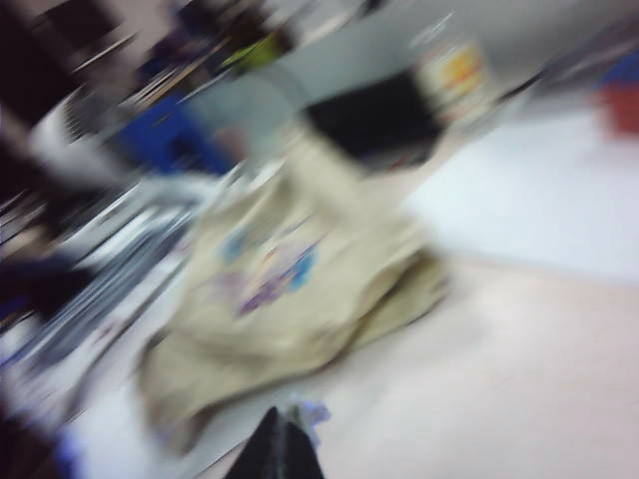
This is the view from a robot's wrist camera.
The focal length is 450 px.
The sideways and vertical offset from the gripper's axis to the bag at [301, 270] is 2.3 centimetres left and 19.2 centimetres down.
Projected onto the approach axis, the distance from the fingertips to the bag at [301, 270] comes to 31.9 centimetres.
